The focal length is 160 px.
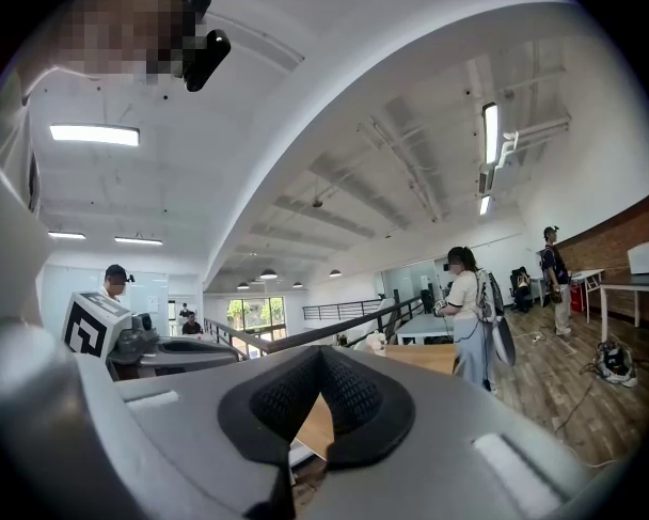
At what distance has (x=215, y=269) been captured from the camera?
10.718 ft

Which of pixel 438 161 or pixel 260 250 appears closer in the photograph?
pixel 438 161

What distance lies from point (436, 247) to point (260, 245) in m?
6.60

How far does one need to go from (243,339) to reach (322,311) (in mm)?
6024

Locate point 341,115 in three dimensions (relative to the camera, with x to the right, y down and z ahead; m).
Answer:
(0.094, -0.794, 0.723)

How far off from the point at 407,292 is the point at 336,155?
20.420ft

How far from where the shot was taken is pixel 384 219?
5473 mm

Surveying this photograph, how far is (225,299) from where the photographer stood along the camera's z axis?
6397 mm

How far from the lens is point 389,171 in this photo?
3.09m

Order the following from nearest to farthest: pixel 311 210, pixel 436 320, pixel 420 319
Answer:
pixel 436 320
pixel 420 319
pixel 311 210

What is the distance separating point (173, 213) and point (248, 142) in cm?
276.6

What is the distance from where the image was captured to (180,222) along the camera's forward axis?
3.35 m

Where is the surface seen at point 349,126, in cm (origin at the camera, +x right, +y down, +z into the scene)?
(14.9, -78.0, 79.1)

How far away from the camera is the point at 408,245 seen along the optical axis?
6087 millimetres

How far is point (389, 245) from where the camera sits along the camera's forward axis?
6.58 meters

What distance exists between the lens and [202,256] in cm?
444.8

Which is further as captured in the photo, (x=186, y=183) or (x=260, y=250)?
(x=260, y=250)

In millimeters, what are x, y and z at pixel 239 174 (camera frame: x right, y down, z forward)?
(-1528, -1558, 2544)

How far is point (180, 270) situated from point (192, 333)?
2328mm

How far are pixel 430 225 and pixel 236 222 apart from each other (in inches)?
250.66

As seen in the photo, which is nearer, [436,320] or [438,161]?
[436,320]

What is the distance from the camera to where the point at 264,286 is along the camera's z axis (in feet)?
22.97

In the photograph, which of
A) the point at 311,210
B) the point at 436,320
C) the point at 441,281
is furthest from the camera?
the point at 441,281
